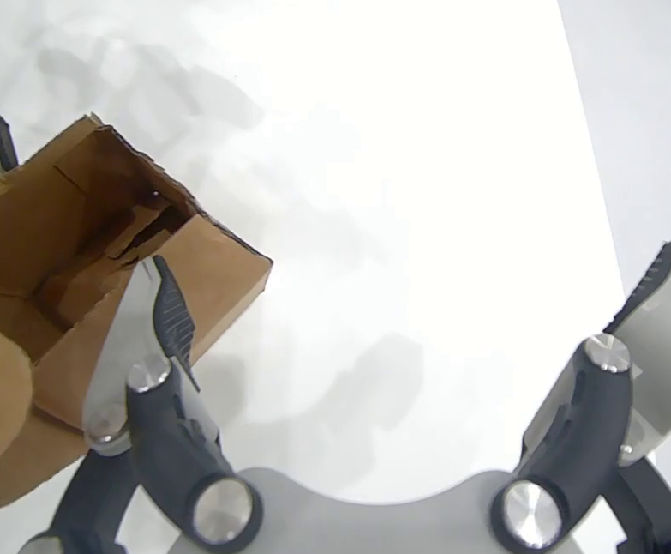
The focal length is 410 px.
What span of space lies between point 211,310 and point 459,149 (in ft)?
0.716

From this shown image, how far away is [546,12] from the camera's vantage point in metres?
0.319

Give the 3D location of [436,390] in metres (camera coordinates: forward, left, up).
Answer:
(0.254, -0.059, -0.069)

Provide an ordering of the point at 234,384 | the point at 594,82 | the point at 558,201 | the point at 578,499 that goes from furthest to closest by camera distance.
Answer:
1. the point at 594,82
2. the point at 558,201
3. the point at 234,384
4. the point at 578,499

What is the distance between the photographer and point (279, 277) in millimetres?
247

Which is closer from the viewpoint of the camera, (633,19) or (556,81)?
(556,81)

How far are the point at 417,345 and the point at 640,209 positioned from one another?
1266 mm

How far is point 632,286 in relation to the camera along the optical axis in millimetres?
1074

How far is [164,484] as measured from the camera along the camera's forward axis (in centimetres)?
7.4

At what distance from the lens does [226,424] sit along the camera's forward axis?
0.231 metres

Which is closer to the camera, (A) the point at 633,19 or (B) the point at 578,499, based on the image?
(B) the point at 578,499

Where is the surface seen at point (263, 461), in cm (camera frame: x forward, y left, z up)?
(23.2, 3.8, -9.5)

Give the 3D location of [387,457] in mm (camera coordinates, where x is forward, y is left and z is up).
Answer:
(243, -28, -102)

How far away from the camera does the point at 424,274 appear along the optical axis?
0.263 m

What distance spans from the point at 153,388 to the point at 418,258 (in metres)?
0.201

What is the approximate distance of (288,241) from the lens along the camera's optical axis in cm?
25.0

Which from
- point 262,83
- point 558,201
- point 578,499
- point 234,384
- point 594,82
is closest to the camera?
point 578,499

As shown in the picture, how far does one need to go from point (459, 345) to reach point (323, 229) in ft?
0.368

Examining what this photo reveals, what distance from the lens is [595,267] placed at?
287 mm

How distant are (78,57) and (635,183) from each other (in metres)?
1.415

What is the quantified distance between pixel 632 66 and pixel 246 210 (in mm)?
1628

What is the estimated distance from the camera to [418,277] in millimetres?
262

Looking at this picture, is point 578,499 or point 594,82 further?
point 594,82
